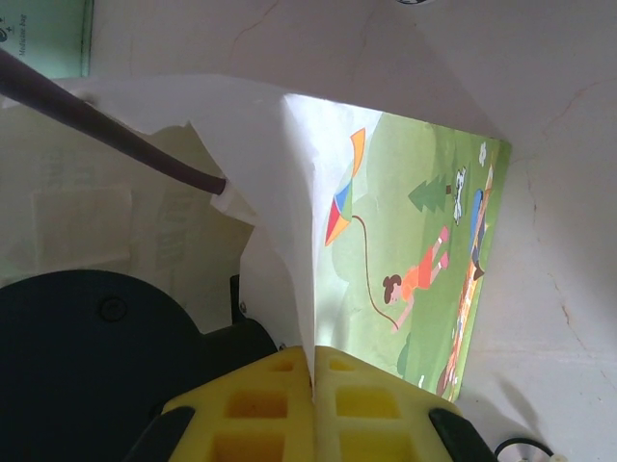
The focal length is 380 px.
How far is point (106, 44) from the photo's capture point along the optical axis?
1.833 ft

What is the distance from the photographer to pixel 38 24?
1.702 feet

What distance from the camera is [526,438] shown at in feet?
0.934

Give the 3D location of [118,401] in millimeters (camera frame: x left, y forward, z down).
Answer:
(41, 81, 37)

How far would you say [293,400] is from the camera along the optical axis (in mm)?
67

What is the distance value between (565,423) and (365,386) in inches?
11.18

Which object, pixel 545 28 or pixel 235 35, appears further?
pixel 235 35

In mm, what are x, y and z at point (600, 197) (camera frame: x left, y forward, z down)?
(-187, 239, -21)

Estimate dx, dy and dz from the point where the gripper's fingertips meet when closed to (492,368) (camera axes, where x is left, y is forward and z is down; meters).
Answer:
(-0.143, 0.199, 0.073)

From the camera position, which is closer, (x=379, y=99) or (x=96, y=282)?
(x=96, y=282)

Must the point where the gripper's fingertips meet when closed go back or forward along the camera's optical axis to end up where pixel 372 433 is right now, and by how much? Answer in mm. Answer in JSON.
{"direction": "back", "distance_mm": 35}

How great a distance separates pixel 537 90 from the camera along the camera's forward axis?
0.823 ft

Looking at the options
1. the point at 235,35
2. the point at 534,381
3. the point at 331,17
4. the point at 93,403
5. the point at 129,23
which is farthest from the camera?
the point at 129,23

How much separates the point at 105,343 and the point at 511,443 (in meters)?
0.317

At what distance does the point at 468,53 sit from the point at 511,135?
0.068 m

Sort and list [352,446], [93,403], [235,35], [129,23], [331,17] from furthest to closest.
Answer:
1. [129,23]
2. [235,35]
3. [331,17]
4. [93,403]
5. [352,446]

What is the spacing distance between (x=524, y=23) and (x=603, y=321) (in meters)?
0.205

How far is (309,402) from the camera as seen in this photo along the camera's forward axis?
0.216 ft

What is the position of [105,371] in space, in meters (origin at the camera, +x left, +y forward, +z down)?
(0.044, 0.083, 0.031)

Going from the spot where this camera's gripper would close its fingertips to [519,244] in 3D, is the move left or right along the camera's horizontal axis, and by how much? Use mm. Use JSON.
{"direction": "right", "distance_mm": 151}

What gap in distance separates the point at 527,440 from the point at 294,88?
357 millimetres

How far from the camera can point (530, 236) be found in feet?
0.871

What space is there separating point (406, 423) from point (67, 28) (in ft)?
2.264

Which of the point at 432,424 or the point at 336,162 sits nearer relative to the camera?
the point at 432,424

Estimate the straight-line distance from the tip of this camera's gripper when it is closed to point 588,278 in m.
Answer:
0.241

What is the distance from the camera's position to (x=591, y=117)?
0.774ft

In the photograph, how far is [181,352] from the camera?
0.299ft
